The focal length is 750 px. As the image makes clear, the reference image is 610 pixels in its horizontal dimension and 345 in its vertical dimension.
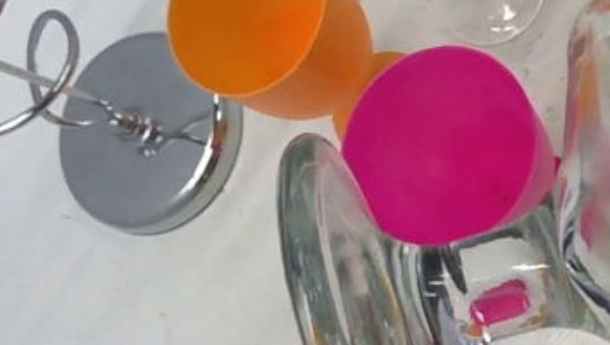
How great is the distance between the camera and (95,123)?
0.54 m

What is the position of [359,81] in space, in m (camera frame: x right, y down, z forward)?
(0.029, -0.045, 0.384)

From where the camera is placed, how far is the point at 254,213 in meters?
0.53

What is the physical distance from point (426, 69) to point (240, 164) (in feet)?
0.83

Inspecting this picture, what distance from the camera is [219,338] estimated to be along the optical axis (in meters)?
0.52

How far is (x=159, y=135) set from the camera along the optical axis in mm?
551

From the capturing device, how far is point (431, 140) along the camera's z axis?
0.30 meters

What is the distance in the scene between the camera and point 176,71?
1.824ft

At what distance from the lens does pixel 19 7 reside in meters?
0.67

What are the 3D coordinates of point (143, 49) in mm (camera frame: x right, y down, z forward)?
(-112, -88, 574)

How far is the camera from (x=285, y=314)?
1.633ft

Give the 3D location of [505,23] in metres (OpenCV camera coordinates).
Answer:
(0.127, -0.094, 0.463)

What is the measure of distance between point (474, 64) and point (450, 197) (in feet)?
0.18

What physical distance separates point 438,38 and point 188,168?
19.2 centimetres

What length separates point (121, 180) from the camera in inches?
22.01
